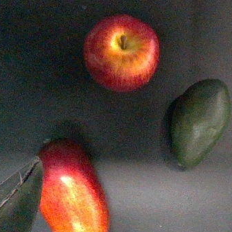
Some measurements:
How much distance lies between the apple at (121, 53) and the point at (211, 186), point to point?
The distance is about 0.178 m.
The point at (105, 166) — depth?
The depth is 0.310 m.
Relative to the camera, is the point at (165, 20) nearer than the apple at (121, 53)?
no
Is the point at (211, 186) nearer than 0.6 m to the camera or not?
yes
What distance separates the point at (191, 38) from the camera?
Looks like 0.337 m.
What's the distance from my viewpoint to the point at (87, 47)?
It's roughly 0.285 m from the lens.
